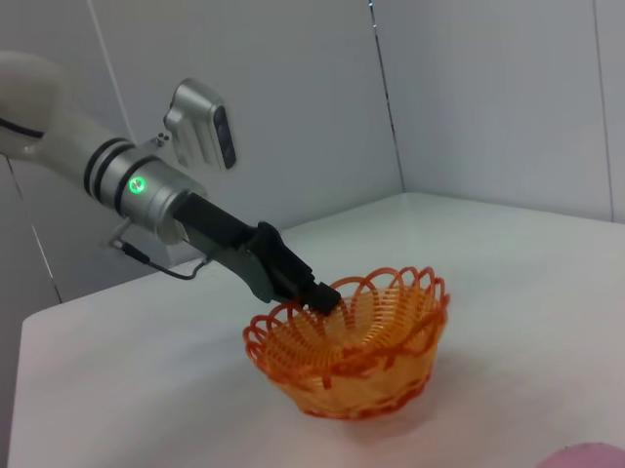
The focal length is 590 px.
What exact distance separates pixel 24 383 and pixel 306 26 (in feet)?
2.002

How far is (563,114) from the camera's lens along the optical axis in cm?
64.5

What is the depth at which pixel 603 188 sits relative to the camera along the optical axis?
62.7 centimetres

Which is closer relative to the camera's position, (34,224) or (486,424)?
(486,424)

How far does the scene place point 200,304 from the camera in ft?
2.149

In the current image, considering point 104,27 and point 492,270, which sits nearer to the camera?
point 492,270

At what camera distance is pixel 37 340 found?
662mm

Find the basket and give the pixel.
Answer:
(351, 346)

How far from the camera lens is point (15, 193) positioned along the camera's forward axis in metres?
1.108

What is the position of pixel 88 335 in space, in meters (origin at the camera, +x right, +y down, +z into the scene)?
(-0.247, 0.108, 0.640)

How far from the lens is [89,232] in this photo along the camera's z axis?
3.797 ft

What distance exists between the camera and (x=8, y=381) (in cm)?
117.1

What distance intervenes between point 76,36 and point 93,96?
10.2cm

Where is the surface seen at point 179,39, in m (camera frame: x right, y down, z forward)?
(-0.191, -0.269, 0.815)

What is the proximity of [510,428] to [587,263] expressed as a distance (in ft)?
0.820

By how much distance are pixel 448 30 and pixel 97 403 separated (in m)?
0.608

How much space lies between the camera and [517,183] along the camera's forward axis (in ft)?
2.442

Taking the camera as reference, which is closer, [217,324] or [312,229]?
[217,324]
